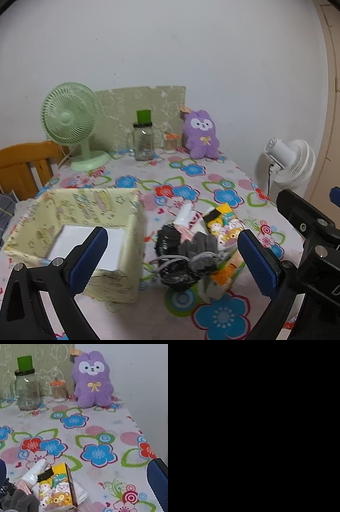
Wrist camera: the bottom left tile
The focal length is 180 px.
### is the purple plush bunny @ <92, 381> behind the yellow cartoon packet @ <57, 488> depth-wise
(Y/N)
Y

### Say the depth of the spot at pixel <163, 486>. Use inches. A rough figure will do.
Around 4 in

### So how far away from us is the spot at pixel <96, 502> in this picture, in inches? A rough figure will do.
Around 12 in

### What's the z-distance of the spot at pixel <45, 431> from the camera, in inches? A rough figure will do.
Around 20 in

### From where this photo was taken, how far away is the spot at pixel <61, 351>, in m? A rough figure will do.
Around 0.67 m

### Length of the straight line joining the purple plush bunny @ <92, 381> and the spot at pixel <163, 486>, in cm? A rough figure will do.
Around 55 cm

